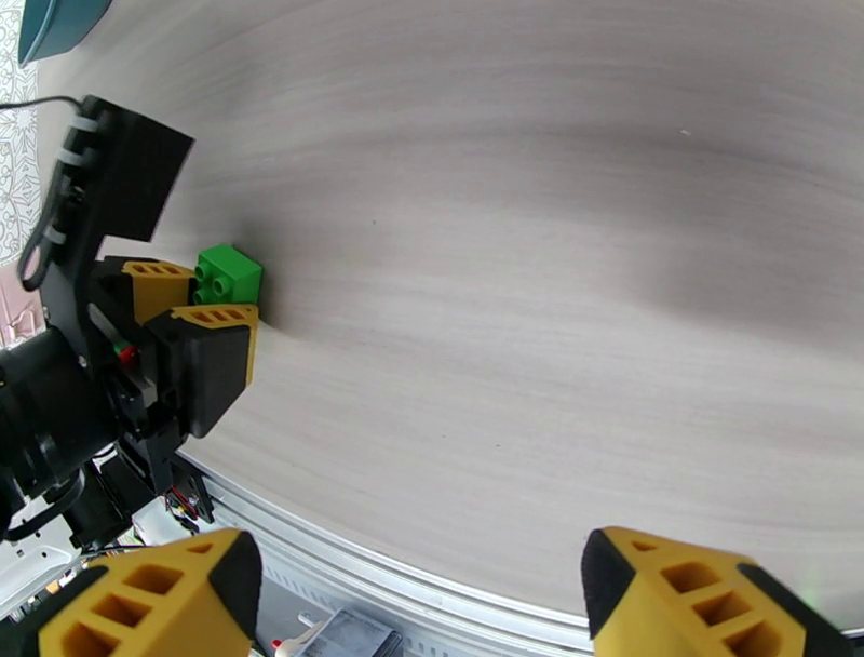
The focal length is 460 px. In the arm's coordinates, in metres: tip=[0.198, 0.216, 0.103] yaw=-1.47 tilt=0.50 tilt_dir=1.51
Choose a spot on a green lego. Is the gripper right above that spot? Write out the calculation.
Green lego: pixel (226, 275)
Where the gripper would land: (554, 378)
Gap right in the image ~ -0.153 m
Gap up in the image ~ 0.028 m
Image right, in the arm's axes = (cos(yaw), sin(yaw)) = (cos(-1.47), sin(-1.47)) = (0.101, -0.995)
Image up, in the arm's axes = (-sin(yaw), cos(yaw)) = (0.995, 0.101)
Move = gap right * image right + gap up * image up = -0.153 * (0.101, -0.995) + 0.028 * (0.995, 0.101) = (0.012, 0.155) m
Target = tip + move = (0.198, 0.216) + (0.012, 0.155) = (0.210, 0.371) m
Length of the move = sqrt(0.012**2 + 0.155**2) = 0.155 m
Lined up (within 0.02 m)? 0.155 >= 0.02, so no
